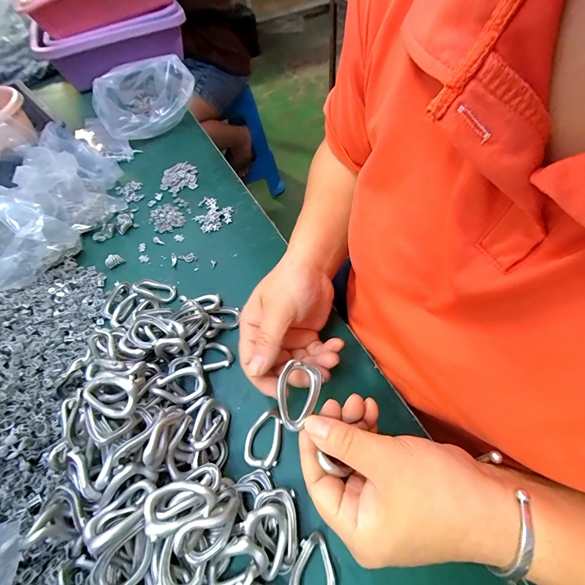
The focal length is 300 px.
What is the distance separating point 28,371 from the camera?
29.2 centimetres

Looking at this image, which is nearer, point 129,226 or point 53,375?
point 53,375

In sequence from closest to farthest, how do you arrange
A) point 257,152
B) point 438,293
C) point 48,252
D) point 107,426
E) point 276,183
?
point 438,293 → point 107,426 → point 48,252 → point 257,152 → point 276,183

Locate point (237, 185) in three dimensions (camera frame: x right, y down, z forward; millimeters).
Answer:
(-81, -158, 442)

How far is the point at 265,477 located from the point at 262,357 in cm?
10.2

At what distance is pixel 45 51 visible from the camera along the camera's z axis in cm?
55.4

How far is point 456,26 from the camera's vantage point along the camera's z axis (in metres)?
0.124

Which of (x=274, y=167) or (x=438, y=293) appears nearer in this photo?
(x=438, y=293)

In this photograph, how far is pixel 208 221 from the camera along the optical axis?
404mm

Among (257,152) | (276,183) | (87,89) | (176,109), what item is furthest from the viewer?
(276,183)

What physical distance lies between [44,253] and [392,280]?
396 mm

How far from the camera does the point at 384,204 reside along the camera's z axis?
0.690ft

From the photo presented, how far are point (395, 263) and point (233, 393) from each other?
7.44 inches

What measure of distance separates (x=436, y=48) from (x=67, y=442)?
1.114 ft

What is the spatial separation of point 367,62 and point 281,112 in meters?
1.762

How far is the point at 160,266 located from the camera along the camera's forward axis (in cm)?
37.8

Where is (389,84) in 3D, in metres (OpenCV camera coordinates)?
(0.058, -0.124, 0.178)

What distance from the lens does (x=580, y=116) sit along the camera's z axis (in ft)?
0.377

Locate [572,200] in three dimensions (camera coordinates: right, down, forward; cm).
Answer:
(10.2, -3.4, 10.9)

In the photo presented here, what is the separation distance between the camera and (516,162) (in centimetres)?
12.4

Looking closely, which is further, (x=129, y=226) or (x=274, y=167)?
(x=274, y=167)

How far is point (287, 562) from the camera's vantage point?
0.205 m
